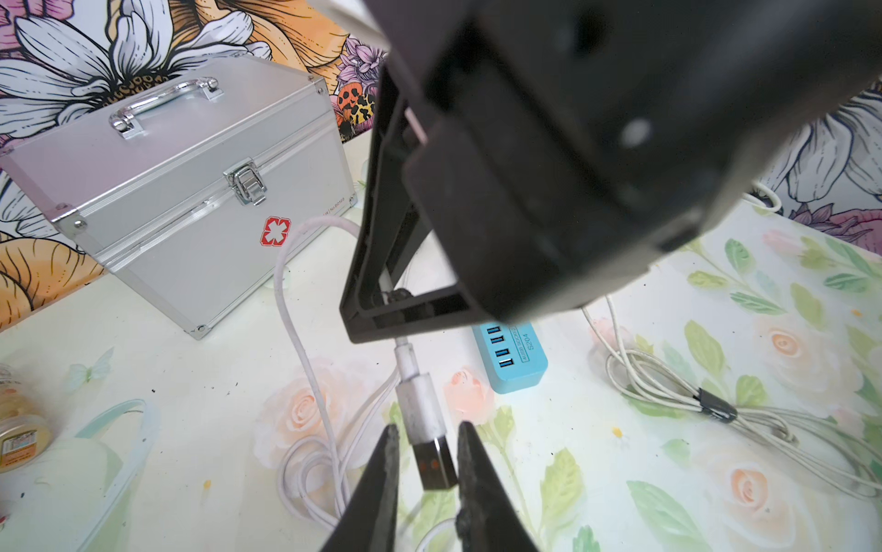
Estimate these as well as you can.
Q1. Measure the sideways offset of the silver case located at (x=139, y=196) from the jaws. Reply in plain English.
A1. Measured sideways from the fingers, the position of the silver case is 9.0 inches to the left.

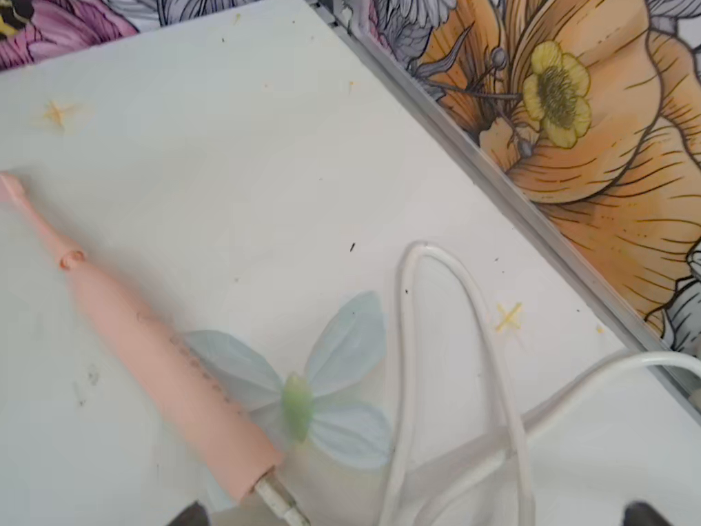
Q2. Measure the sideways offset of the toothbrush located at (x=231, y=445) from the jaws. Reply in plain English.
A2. Measured sideways from the fingers, the position of the toothbrush is 3.2 inches to the left.

